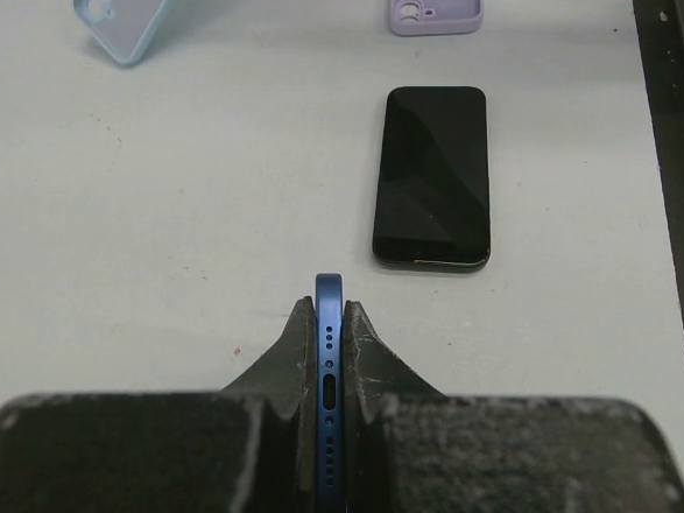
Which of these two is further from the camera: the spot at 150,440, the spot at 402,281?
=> The spot at 402,281
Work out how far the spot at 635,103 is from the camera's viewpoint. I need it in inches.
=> About 12.4 inches
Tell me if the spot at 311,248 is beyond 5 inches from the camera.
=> Yes
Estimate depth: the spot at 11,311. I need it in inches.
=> About 12.3 inches
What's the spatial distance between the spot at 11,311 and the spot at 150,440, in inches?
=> About 14.0 inches
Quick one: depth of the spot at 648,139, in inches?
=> About 11.9 inches
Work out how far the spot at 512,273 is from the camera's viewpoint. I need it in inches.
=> About 10.8 inches
